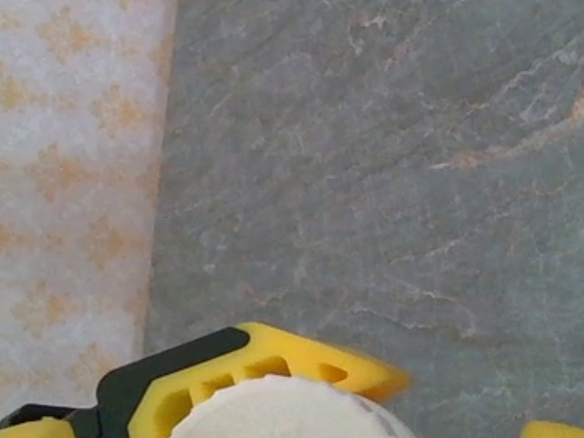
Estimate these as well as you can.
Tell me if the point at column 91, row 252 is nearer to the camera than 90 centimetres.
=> yes
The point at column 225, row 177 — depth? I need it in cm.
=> I'd estimate 58.2 centimetres.
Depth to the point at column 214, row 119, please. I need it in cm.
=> The camera is 60.2 centimetres from the point at column 214, row 119.
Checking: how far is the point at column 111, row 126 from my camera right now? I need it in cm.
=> About 70.1 centimetres.
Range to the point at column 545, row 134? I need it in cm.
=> 34.6 centimetres or so.
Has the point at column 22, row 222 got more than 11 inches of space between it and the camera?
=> yes
